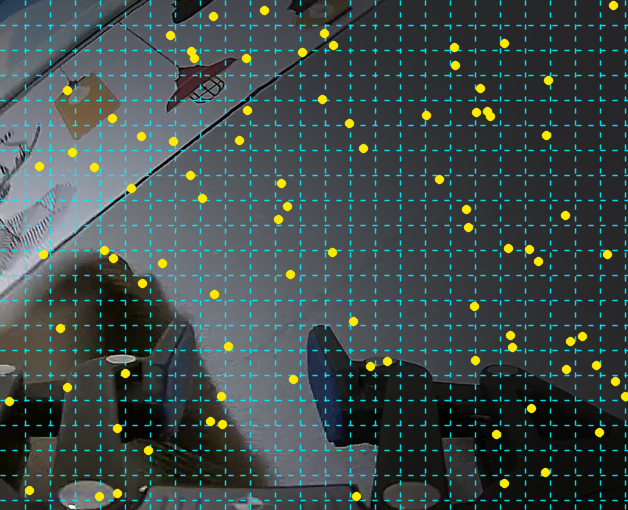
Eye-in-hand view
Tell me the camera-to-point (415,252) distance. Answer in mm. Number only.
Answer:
311
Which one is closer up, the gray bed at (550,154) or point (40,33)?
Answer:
gray bed at (550,154)
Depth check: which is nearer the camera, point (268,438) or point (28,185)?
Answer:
point (268,438)
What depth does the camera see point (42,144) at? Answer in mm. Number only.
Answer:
521
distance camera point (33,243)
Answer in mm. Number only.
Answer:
434
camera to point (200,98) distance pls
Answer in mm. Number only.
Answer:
466
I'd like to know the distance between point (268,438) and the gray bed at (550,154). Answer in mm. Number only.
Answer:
230
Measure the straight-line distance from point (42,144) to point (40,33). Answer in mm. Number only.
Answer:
301
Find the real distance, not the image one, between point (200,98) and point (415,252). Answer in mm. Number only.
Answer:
258
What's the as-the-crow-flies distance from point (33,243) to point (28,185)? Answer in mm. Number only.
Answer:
89
